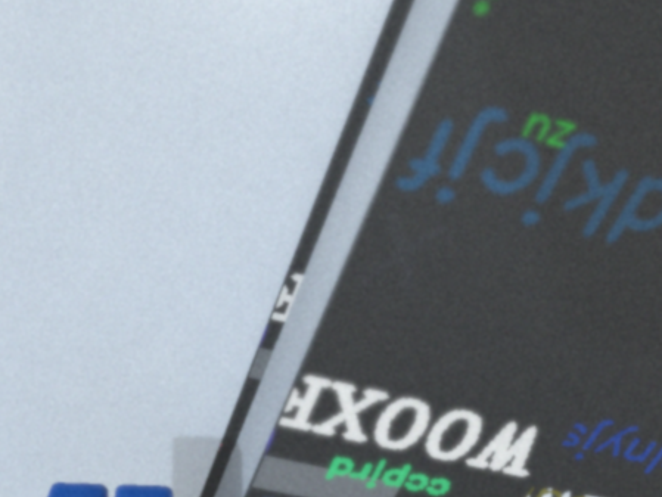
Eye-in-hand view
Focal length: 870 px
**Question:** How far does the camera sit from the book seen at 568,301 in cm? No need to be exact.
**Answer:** 7

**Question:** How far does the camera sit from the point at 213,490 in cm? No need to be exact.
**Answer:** 10

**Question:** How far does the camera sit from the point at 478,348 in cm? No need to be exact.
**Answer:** 7

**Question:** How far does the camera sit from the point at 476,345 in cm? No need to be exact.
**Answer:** 7

